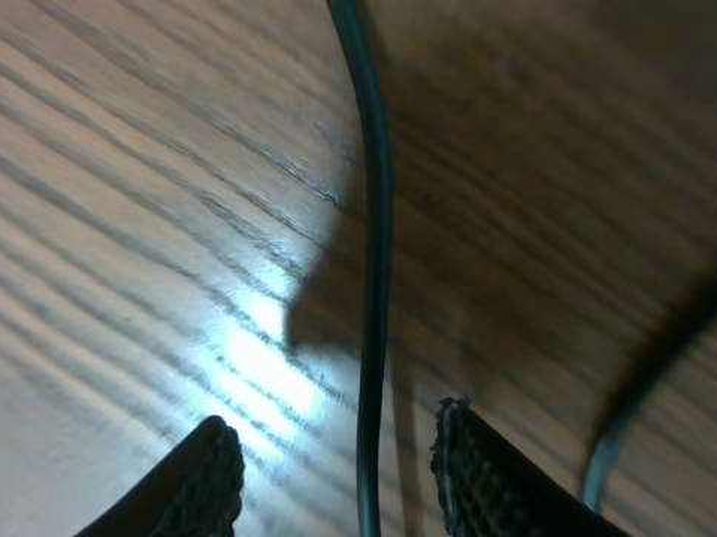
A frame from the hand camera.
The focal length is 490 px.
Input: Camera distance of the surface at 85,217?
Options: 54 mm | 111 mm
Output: 111 mm
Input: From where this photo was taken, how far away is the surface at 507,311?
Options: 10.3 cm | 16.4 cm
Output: 10.3 cm
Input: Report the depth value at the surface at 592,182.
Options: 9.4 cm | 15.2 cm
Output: 9.4 cm
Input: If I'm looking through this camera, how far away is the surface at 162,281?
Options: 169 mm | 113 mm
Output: 113 mm
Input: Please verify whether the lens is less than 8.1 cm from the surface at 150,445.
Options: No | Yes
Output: No
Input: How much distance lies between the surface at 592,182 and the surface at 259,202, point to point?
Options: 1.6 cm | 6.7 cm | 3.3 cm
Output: 6.7 cm
